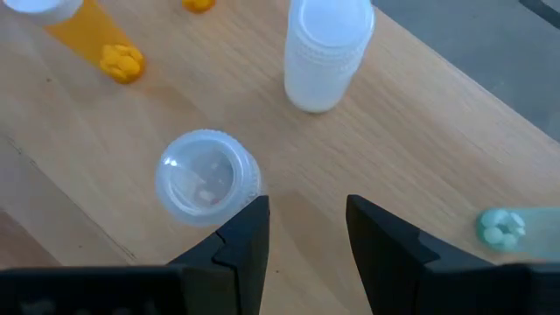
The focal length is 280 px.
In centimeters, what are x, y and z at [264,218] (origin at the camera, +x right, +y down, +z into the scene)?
(-0.7, 1.9, 8.8)

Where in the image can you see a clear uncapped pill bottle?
[206,179]

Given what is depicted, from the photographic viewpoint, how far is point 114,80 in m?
0.16

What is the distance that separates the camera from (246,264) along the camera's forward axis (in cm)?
6.7

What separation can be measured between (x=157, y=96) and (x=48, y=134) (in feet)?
0.20

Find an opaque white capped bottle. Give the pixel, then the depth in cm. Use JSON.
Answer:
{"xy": [322, 54], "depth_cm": 10.6}

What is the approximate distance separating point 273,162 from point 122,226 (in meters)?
0.09

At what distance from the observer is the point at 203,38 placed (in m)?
0.17

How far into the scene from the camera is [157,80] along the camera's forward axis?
160mm

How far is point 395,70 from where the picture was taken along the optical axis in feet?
0.54

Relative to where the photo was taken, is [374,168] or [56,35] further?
[374,168]

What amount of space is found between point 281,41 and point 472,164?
129mm

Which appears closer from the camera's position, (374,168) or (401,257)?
(401,257)

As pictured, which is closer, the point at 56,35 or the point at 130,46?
the point at 56,35

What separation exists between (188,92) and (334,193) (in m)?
0.10

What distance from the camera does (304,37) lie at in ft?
0.34

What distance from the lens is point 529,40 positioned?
0.84 m

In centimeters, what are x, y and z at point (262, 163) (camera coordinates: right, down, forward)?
(-1.3, 0.3, 15.5)

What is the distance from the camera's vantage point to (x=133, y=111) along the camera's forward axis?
15.7 centimetres
